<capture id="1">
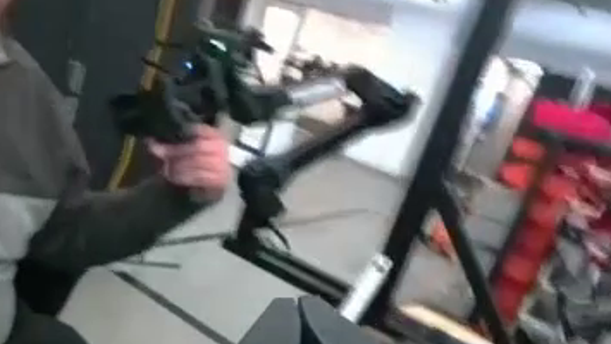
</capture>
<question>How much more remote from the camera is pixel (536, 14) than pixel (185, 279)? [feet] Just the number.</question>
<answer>6.9</answer>
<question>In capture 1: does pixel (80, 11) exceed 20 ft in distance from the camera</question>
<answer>no</answer>
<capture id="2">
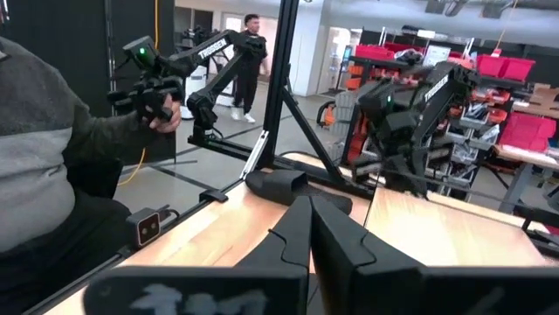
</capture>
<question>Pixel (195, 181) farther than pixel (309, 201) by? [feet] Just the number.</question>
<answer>6.9</answer>
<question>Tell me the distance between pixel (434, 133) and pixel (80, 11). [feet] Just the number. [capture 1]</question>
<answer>5.6</answer>
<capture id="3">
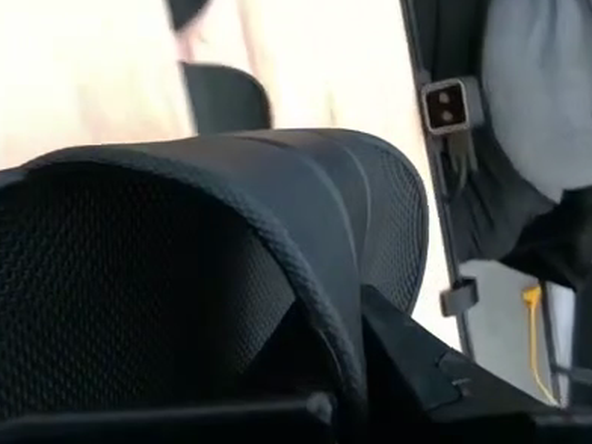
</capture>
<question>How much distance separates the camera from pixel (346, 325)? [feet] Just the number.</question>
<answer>0.3</answer>
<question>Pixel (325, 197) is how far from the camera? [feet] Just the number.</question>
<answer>0.3</answer>
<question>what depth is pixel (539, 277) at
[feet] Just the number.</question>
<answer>3.2</answer>
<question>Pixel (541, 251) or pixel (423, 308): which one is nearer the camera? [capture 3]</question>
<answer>pixel (423, 308)</answer>
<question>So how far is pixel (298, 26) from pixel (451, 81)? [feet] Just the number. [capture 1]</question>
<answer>14.2</answer>
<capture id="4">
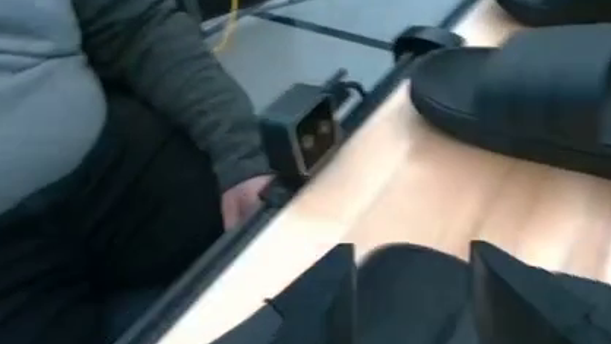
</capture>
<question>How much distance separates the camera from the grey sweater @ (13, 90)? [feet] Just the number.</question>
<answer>1.8</answer>
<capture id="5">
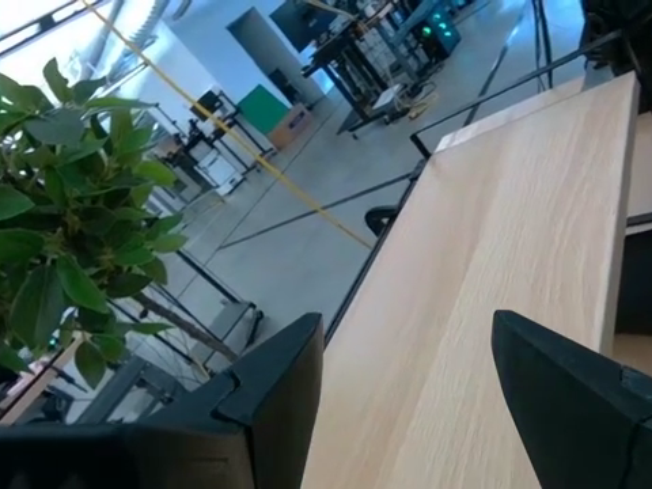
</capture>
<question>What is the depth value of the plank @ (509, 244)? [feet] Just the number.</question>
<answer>0.9</answer>
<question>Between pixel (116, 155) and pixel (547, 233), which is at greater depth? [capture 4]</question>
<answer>pixel (116, 155)</answer>
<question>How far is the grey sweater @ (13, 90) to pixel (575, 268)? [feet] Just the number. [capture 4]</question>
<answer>1.8</answer>
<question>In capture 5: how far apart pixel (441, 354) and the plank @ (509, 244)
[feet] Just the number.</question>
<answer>0.3</answer>
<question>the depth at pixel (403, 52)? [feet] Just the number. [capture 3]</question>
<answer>1.5</answer>
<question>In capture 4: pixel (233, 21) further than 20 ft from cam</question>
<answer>no</answer>
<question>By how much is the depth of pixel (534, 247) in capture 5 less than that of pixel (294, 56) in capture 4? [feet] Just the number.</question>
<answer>5.4</answer>
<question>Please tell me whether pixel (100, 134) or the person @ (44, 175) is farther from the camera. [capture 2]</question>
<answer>pixel (100, 134)</answer>
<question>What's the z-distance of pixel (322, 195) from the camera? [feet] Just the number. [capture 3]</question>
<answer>0.3</answer>
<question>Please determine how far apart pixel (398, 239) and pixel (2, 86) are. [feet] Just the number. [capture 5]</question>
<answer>0.9</answer>
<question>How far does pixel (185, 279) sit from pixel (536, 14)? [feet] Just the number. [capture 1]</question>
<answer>11.5</answer>
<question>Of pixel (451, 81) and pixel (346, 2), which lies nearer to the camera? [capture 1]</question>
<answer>pixel (451, 81)</answer>
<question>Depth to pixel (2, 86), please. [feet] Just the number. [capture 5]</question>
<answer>0.8</answer>
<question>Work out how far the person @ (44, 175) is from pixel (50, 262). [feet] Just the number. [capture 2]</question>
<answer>0.7</answer>
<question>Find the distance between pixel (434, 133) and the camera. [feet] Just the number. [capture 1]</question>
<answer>2.4</answer>
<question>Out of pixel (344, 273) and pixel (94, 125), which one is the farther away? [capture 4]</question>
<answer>pixel (94, 125)</answer>
